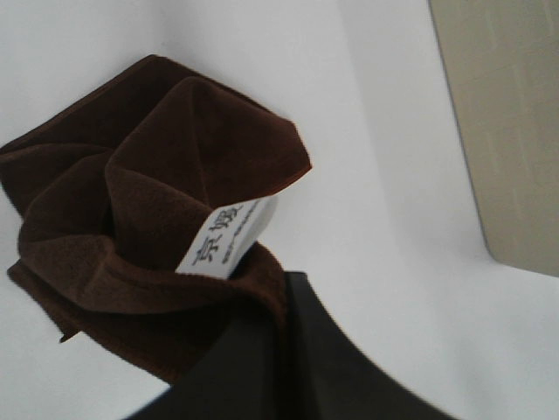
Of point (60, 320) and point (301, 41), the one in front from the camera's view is point (60, 320).
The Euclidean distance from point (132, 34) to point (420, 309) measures 34.3cm.
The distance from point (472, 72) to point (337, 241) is 19.5cm.
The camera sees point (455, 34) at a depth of 39.9cm.
